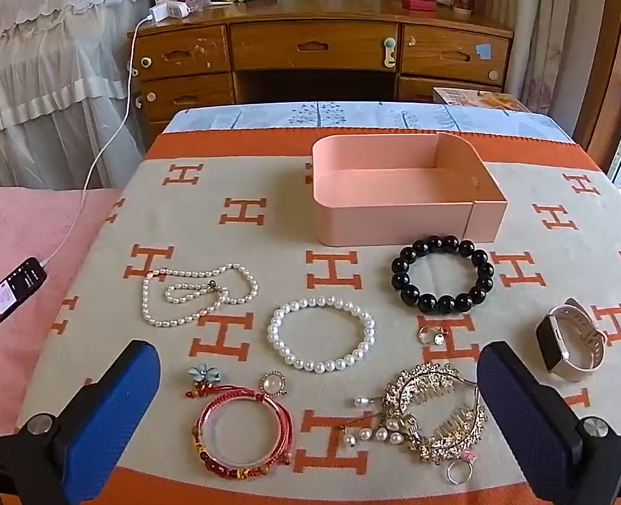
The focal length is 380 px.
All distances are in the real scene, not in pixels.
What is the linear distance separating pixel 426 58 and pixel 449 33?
10.3cm

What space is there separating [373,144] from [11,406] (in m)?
0.56

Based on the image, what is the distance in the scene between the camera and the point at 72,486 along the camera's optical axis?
0.182ft

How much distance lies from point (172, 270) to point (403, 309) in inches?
8.11

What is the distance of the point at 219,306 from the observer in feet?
0.99

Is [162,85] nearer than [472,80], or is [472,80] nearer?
[472,80]

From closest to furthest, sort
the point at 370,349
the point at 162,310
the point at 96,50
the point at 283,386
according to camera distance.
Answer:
the point at 283,386 < the point at 370,349 < the point at 162,310 < the point at 96,50

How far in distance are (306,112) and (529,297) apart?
418 millimetres

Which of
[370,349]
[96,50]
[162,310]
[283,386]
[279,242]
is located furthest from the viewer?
[96,50]

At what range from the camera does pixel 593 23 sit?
2.056 feet

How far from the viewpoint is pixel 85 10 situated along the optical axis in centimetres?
90.1

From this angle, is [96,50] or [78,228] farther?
[96,50]

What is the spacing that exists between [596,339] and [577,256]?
0.11m

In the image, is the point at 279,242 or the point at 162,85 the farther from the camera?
the point at 162,85

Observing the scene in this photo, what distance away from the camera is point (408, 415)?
22.8 cm

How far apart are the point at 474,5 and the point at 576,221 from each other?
106.8cm

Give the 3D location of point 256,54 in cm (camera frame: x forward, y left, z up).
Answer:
(99.8, 16.1, 57.9)

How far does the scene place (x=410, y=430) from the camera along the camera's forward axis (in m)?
0.22

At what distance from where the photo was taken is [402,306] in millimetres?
294

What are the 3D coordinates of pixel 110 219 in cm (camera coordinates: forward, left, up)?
(38.8, 22.8, 3.6)

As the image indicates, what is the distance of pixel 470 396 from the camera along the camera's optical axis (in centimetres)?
23.4

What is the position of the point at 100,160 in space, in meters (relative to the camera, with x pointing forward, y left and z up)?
(1.148, 0.735, 0.316)

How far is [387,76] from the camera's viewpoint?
41.33 inches
